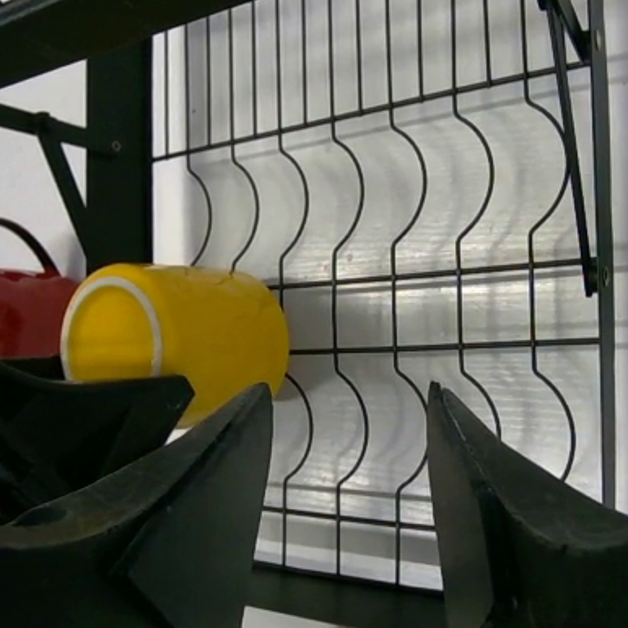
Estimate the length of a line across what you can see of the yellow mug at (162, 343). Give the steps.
True span ≈ 11.2 cm
Edges: (63, 333), (286, 357)
Span in pixels = √((286 - 63)² + (357 - 333)²) = 224 px
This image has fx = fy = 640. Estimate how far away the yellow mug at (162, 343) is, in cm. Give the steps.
Depth = focal length × true span / span in pixels = 640 × 11.2 / 224 = 32.0 cm
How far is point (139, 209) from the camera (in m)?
0.40
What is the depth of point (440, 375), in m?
0.34
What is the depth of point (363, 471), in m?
0.36
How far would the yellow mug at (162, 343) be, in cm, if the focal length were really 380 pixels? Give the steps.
Depth = focal length × true span / span in pixels = 380 × 11.2 / 224 = 19.0 cm
